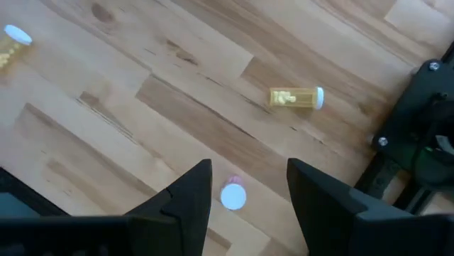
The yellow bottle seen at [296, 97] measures 0.03 m across.
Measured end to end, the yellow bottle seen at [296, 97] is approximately 0.07 m.
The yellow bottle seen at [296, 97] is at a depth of 0.30 m.
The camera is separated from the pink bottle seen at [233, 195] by 0.24 m.
